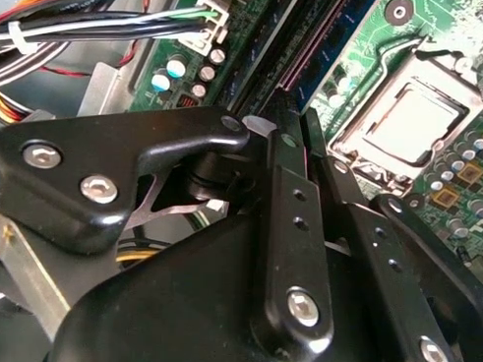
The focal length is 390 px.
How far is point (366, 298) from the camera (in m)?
0.08
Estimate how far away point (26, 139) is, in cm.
7.6
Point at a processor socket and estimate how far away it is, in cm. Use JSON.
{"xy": [423, 109], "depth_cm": 17.7}
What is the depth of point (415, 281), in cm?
8.4
